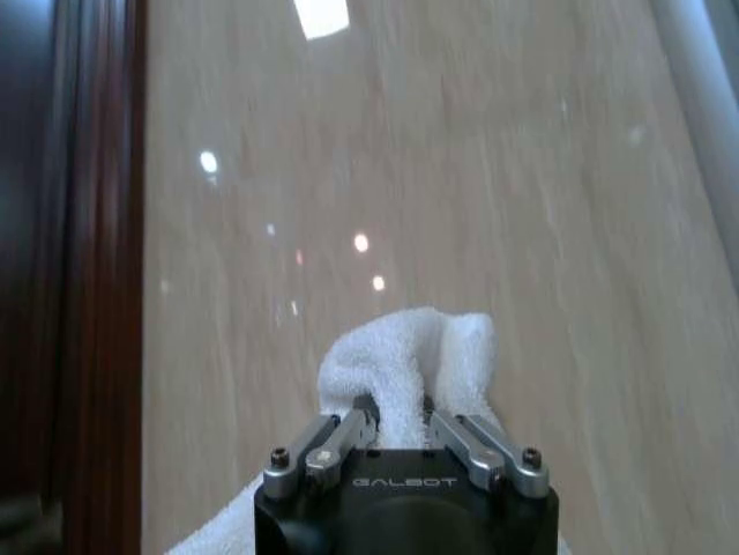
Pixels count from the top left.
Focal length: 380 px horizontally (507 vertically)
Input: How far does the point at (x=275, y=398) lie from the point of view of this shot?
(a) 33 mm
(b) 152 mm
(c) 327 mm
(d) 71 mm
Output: c
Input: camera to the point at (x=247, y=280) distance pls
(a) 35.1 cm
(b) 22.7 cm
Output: a
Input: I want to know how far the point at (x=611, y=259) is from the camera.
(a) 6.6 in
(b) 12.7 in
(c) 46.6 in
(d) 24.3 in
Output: b
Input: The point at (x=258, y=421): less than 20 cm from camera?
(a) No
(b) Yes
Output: a
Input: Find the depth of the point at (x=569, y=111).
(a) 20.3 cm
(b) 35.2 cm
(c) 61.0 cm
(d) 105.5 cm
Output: b
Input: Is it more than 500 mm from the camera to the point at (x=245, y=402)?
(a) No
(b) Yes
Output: a
